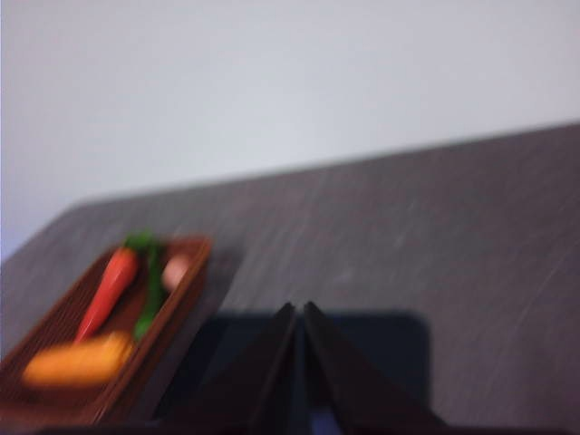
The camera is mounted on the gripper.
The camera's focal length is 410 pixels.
| black tray (x, y) | (391, 349) |
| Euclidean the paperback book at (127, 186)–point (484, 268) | Paperback book not found. |
